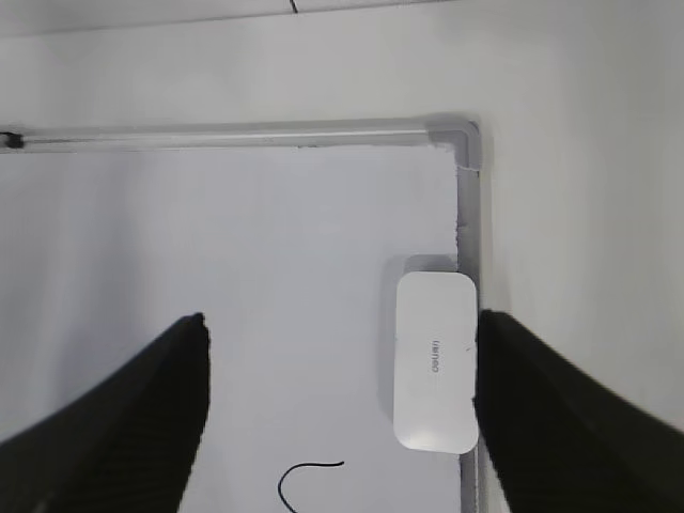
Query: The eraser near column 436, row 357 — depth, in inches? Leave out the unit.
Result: 16.3
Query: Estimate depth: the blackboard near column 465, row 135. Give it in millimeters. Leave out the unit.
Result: 452
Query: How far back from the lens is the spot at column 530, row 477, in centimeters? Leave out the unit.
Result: 9.1
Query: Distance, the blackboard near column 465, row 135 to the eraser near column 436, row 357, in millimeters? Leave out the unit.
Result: 189
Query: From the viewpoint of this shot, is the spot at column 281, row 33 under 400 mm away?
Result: No.
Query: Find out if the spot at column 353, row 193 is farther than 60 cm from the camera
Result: No.
